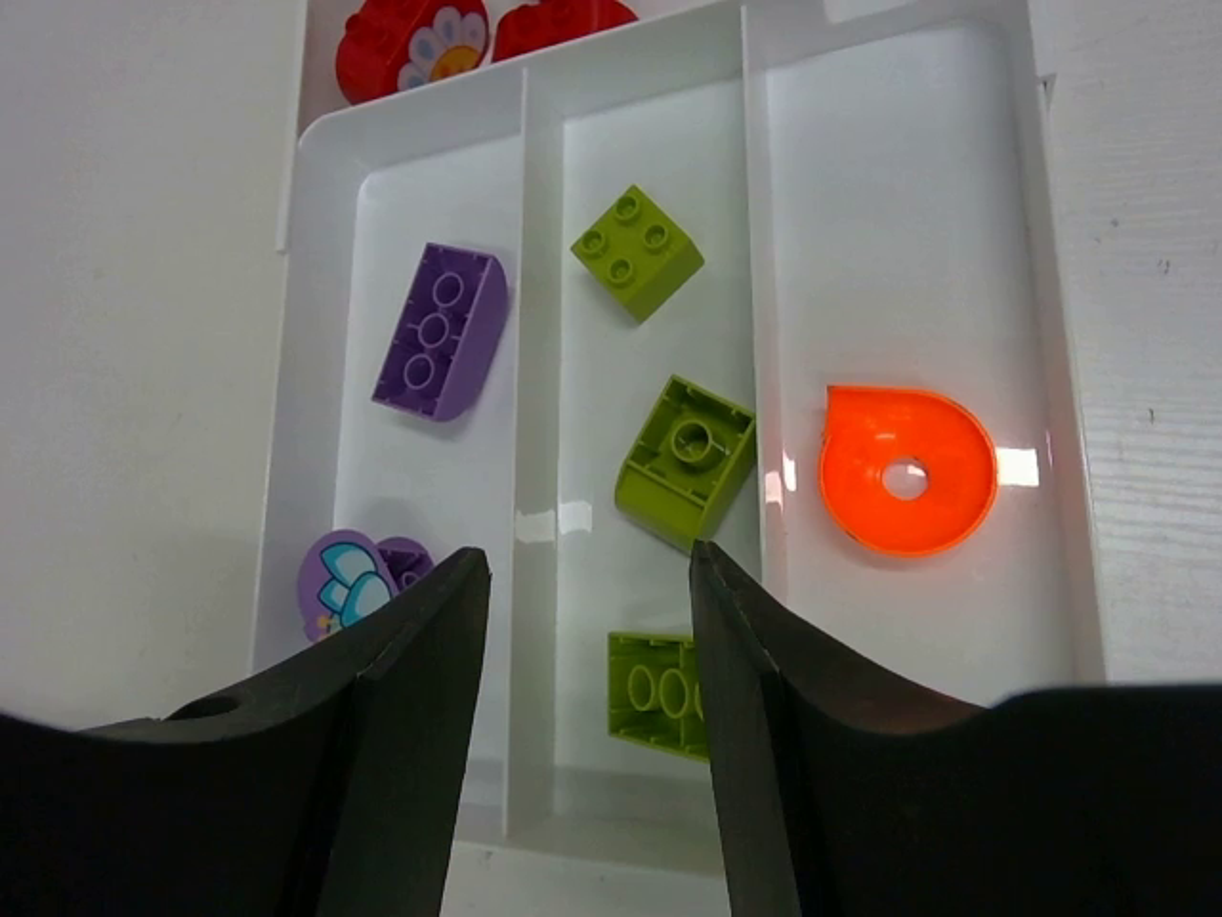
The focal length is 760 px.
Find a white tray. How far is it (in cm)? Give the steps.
Location: (850, 170)
Endpoints: (269, 488), (1075, 396)
Apparent span = sqrt((1075 - 269)**2 + (488 - 396)**2) = 811 px
Physical span ~ 26.7 cm
Depth = focal length * physical span / apparent span = 760 * 26.7 / 811 = 25.0 cm
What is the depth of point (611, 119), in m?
0.289
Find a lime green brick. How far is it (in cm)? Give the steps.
Location: (655, 707)
Endpoints: (657, 635), (657, 747)
Apparent span = 747 - 635 = 112 px
Physical span ~ 3.1 cm
Depth = focal length * physical span / apparent span = 760 * 3.1 / 112 = 21.0 cm
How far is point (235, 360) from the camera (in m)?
0.350
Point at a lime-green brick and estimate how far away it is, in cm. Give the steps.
Location: (638, 253)
Endpoints: (602, 217), (675, 290)
Apparent span = sqrt((675 - 602)**2 + (290 - 217)**2) = 103 px
Physical span ~ 3.5 cm
Depth = focal length * physical span / apparent span = 760 * 3.5 / 103 = 25.8 cm
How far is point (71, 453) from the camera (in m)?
0.382
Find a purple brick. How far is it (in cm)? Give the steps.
Location: (440, 358)
Endpoints: (419, 413), (476, 252)
Apparent span = sqrt((476 - 419)**2 + (413 - 252)**2) = 171 px
Physical span ~ 6.2 cm
Depth = focal length * physical span / apparent span = 760 * 6.2 / 171 = 27.6 cm
